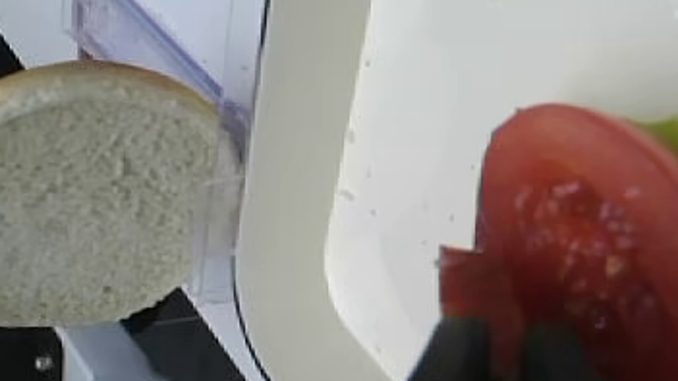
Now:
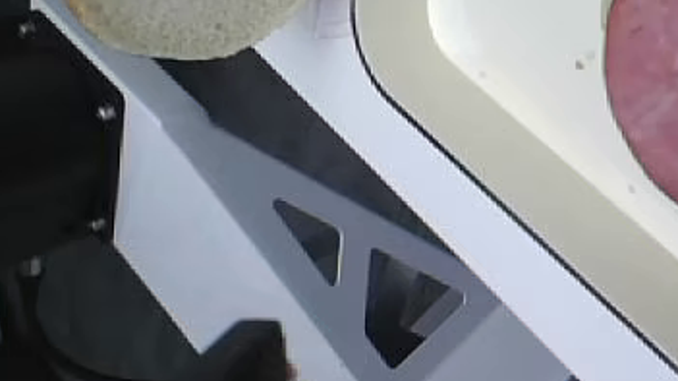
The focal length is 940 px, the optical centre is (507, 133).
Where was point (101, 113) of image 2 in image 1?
[38, 363]
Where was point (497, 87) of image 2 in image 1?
[393, 365]
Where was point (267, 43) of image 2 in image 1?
[197, 292]
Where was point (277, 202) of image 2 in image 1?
out of view
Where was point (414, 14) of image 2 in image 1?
[308, 276]
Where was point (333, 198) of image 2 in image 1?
out of view
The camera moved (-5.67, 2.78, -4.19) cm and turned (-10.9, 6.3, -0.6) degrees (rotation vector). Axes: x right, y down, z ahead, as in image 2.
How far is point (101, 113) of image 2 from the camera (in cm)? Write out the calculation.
In image 1: (38, 363)
Lens distortion: small
Without the rotation = (38, 363) rotated by (10.9, -6.3, 0.6) degrees = (-85, 183)
Disparity in x = -85 - 101 = -186 px
Pixels from centre = -85 - 507 = -592 px
Depth = (focal length × move right - pixels from centre × move ahead) / disparity = (940 × (-5.67) - (-592) × (-4.19)) / (-186) = (-5329.8 - 2480.48) / (-186) = -7810.28 / (-186) = 42.0 cm
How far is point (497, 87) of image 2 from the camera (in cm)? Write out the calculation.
In image 1: (393, 365)
Lens distortion: small
Without the rotation = (393, 365) rotated by (10.9, -6.3, 0.6) degrees = (289, 182)
Disparity in x = 289 - 497 = -208 px
Pixels from centre = 289 - 507 = -218 px
Depth = (focal length × move right - pixels from centre × move ahead) / disparity = (940 × (-5.67) - (-218) × (-4.19)) / (-208) = (-5329.8 - 913.42) / (-208) = -6243.22 / (-208) = 30.0 cm
